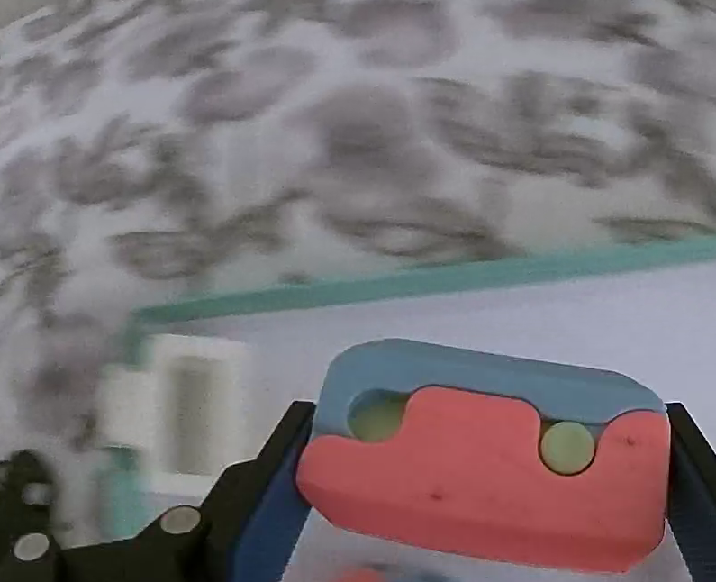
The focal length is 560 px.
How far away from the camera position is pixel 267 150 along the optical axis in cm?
23.8

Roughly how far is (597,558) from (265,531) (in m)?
0.059

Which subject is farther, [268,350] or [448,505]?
[268,350]

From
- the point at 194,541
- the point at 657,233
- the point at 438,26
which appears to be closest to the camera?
the point at 194,541

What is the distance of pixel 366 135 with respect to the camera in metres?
0.226

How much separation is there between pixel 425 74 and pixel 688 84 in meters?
0.118

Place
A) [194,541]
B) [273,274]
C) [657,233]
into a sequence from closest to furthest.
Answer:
[194,541] < [657,233] < [273,274]

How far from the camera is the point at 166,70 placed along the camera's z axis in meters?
0.282

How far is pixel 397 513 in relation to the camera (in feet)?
0.313

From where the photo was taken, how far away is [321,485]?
10.0cm

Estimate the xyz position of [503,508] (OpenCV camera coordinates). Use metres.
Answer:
(0.024, 0.039, 0.090)

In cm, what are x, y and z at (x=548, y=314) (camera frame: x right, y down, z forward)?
(6.3, 0.8, 17.7)

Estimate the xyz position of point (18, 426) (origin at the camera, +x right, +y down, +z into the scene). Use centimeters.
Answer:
(-16.8, 6.5, 22.8)

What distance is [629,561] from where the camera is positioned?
8.4cm

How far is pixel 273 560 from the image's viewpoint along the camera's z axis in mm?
89

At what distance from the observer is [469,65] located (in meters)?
0.228

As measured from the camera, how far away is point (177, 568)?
7.2 cm

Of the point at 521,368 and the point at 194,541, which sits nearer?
the point at 194,541

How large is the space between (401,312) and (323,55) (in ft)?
0.464

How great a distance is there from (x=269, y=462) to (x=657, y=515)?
0.071m

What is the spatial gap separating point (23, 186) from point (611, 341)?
1.044 feet

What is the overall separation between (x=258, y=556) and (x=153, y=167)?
0.708ft

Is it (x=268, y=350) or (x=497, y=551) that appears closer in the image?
(x=497, y=551)
